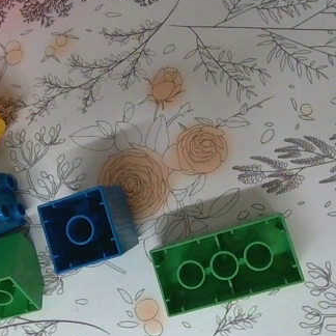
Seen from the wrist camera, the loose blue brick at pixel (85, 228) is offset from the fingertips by 1 inch to the left.
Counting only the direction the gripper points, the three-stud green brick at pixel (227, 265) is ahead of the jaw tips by 3 inches.
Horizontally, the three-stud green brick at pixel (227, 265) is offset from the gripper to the right.
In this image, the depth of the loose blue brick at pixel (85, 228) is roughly 7 inches.
